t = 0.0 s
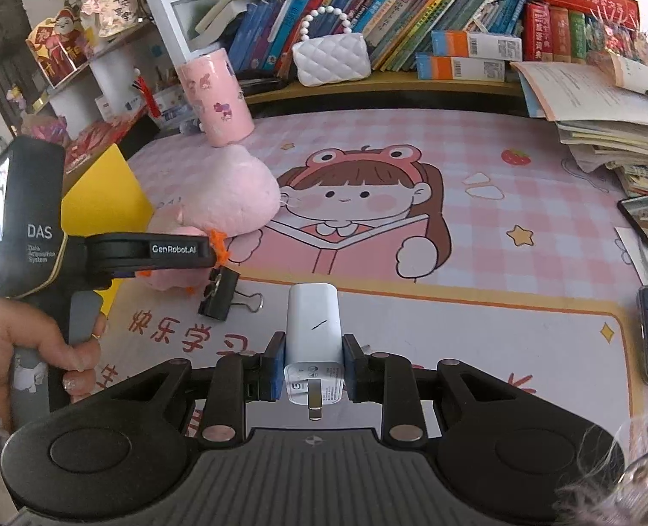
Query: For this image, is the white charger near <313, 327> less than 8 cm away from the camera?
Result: No
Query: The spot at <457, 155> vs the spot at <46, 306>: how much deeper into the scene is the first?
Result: About 19.3 cm
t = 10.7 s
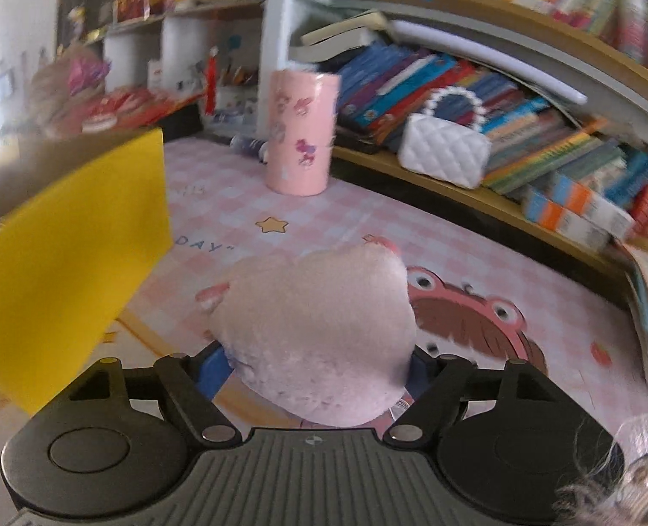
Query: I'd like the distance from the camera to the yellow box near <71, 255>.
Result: About 15.0 cm
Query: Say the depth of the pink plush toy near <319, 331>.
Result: About 10.8 cm
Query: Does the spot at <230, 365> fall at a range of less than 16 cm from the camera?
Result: Yes
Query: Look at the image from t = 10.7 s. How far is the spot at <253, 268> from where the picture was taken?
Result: About 13.0 cm
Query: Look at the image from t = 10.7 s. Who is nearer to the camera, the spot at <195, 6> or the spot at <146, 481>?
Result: The spot at <146, 481>
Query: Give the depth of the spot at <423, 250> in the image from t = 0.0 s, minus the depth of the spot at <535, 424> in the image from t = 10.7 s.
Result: 19.5 cm
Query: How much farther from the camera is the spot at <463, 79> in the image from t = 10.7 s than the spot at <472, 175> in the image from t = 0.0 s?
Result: 8.8 cm
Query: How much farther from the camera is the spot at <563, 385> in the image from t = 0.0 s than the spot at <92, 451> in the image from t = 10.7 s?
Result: 10.5 cm
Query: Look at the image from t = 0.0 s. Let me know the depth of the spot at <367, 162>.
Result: About 35.5 cm
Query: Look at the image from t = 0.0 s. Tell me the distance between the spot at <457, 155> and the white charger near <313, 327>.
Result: About 30.0 cm
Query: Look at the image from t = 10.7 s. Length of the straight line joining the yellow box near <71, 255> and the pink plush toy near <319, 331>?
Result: About 16.0 cm
